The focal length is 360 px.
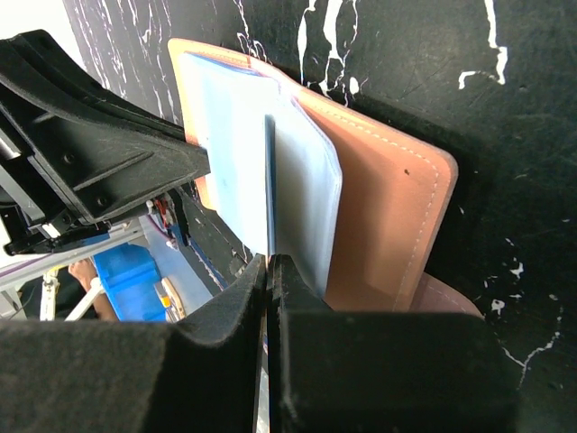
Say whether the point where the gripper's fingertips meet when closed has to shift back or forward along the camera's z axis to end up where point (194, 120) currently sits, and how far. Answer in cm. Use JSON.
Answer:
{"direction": "forward", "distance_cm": 4.7}

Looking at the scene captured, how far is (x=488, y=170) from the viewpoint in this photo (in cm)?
8.1

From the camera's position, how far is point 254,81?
0.452ft

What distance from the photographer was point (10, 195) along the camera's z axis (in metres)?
0.21

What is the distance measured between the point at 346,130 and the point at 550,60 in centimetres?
5.3

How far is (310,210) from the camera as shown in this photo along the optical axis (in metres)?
0.13

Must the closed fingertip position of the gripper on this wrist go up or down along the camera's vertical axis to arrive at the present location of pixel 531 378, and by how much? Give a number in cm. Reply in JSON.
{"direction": "down", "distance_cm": 2.5}

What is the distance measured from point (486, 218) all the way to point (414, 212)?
0.057ft

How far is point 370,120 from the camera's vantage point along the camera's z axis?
0.335 ft

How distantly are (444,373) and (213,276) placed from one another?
0.34m

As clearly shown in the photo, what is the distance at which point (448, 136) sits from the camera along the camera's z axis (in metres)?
0.09

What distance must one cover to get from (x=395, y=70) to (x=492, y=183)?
0.123 ft

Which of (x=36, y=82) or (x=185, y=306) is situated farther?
(x=185, y=306)

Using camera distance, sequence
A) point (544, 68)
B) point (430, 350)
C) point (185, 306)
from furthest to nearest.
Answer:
point (185, 306)
point (544, 68)
point (430, 350)

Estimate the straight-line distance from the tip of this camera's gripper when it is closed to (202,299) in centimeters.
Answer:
34.9

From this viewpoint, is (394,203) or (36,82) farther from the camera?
(36,82)

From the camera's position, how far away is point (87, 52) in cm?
49.2

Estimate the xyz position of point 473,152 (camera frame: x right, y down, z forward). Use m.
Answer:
(0.043, -0.016, 0.082)

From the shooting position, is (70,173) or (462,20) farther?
(70,173)

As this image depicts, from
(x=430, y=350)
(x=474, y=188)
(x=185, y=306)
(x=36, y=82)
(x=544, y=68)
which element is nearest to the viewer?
(x=430, y=350)

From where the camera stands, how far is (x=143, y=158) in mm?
199

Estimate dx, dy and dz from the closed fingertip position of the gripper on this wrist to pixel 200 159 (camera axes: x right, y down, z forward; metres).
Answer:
(-0.042, -0.051, 0.053)

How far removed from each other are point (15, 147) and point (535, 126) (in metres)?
0.22

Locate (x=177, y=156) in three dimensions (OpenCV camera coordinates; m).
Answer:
(-0.063, -0.036, 0.200)

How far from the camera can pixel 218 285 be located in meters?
0.35

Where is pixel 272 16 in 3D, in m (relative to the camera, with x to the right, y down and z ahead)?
(-0.006, -0.072, 0.124)

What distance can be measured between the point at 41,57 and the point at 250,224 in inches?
5.58
